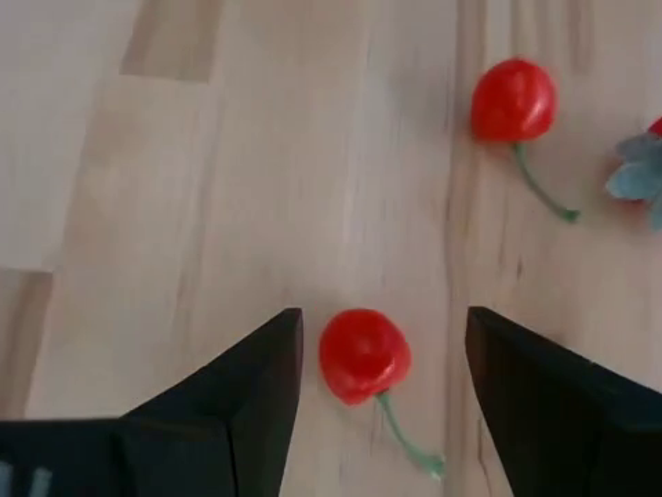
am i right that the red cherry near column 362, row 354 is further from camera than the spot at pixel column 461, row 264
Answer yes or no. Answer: No.
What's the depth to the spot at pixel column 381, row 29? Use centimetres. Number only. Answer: 15.8
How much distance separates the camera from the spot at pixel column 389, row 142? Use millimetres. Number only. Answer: 150
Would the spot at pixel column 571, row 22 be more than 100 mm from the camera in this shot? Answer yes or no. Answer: Yes.
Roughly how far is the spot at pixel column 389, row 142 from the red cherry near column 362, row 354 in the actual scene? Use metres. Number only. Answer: 0.073
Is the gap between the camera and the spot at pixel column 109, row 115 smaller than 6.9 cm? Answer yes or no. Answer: No.
